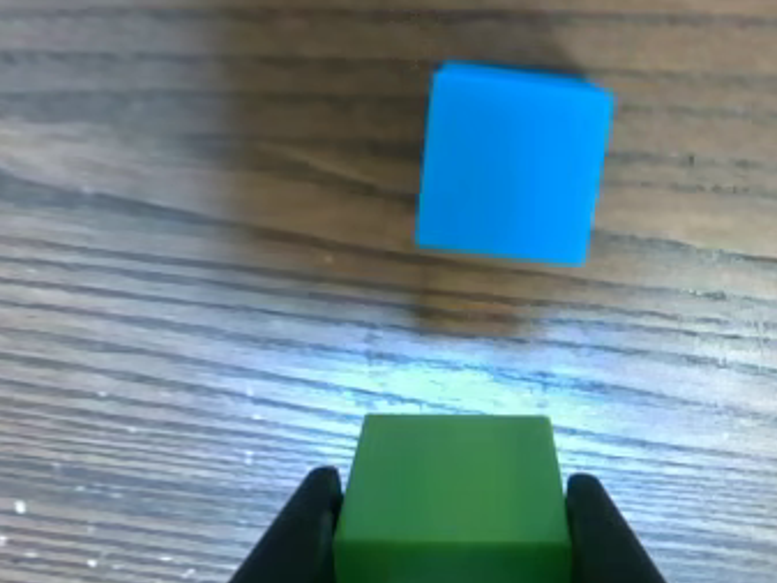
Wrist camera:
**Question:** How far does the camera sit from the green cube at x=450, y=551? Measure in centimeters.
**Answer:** approx. 7.8 centimeters

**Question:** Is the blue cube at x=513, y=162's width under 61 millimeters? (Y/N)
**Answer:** Y

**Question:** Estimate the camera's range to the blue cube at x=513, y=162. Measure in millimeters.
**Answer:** approx. 109 millimeters

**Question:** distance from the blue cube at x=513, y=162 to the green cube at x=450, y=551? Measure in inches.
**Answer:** approx. 2.2 inches

